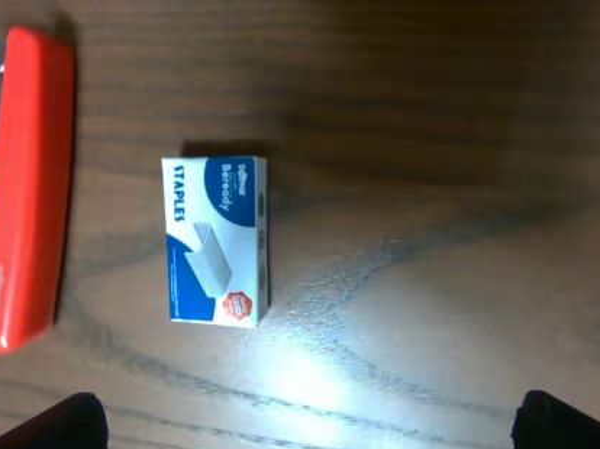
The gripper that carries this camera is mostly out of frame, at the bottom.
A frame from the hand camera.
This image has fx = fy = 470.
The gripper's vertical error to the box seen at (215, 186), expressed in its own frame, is 33 millimetres up.
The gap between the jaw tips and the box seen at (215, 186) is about 77 millimetres.
